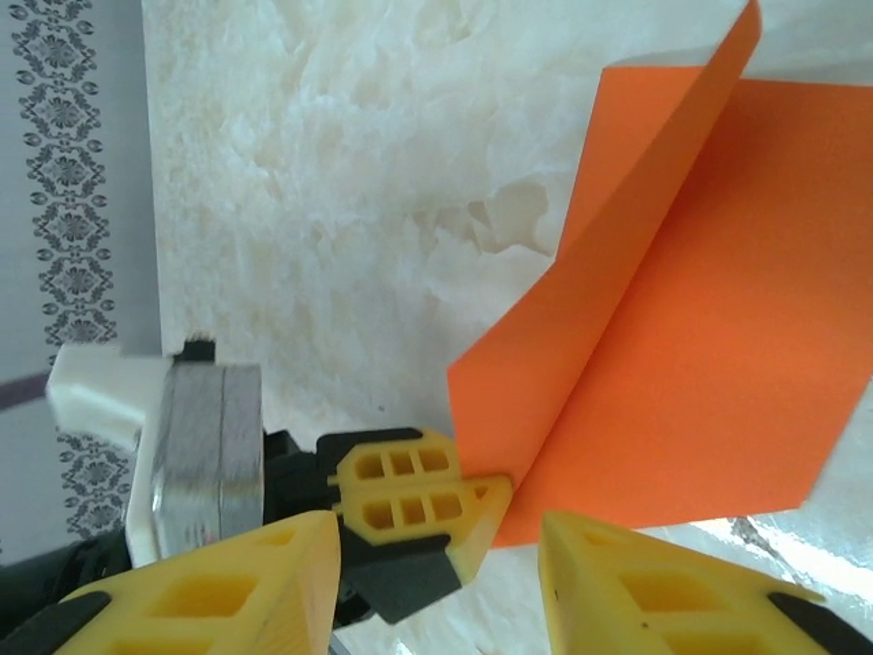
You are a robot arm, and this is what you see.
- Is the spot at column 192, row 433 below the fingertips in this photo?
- No.
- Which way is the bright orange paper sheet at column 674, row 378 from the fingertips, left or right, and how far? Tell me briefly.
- 7.1 cm to the right or so.
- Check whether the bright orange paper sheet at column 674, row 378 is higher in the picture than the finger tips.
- Yes.
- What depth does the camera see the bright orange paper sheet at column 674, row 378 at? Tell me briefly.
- That's 16.1 cm.
